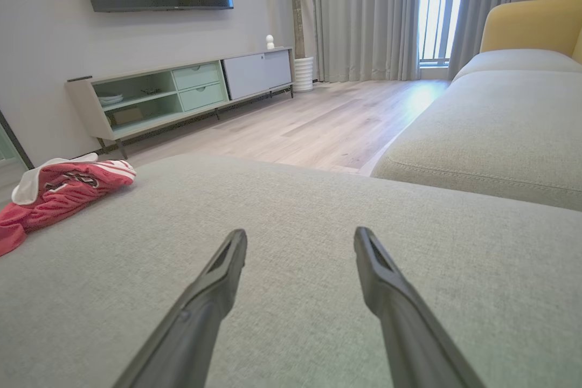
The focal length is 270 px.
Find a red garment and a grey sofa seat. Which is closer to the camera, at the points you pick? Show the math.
Red garment: at (74, 184), depth ≈ 36.4 cm
Grey sofa seat: at (522, 268), depth ≈ 19.2 cm
Comparison: 19.2 < 36.4
Closer to the camera: grey sofa seat
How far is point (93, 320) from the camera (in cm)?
20.6
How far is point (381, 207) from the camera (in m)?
0.286
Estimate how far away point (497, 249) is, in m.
0.212
